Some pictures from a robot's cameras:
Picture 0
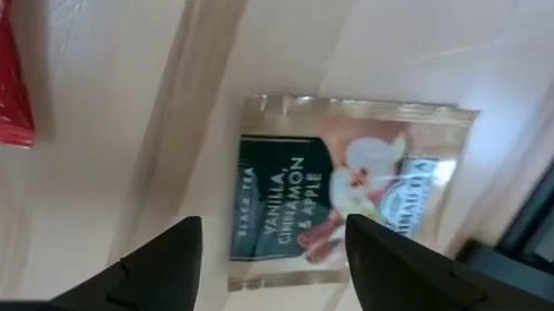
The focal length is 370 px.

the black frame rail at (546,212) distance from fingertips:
11.8 cm
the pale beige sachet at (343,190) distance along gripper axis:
1.6 cm
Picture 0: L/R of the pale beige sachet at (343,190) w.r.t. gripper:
right
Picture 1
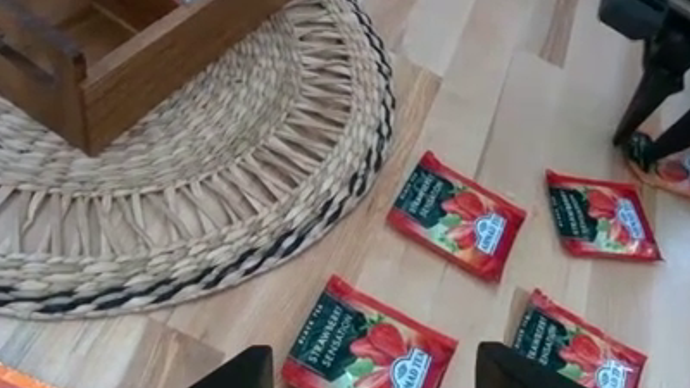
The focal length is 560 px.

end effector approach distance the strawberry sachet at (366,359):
15.1 cm
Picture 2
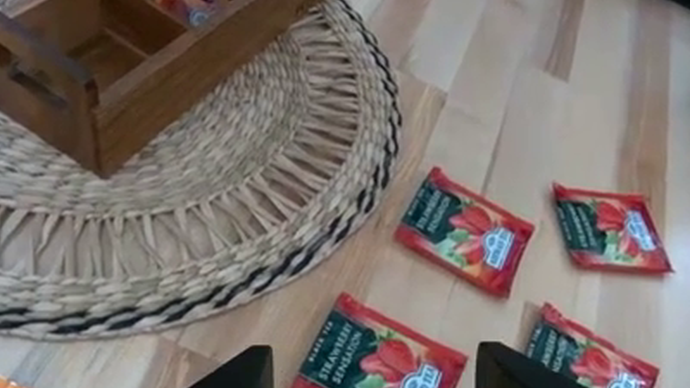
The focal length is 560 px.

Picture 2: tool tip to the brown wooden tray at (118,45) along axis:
26.5 cm
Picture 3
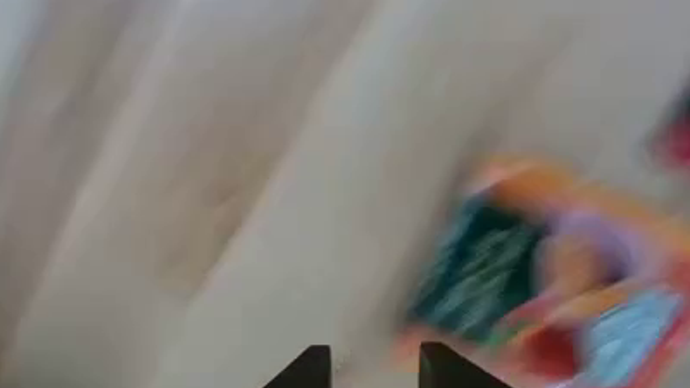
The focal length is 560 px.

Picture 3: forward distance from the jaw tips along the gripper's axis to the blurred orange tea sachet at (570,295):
5.3 cm
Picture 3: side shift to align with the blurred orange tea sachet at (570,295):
6.0 cm right
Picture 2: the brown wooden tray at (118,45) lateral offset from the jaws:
13.7 cm left
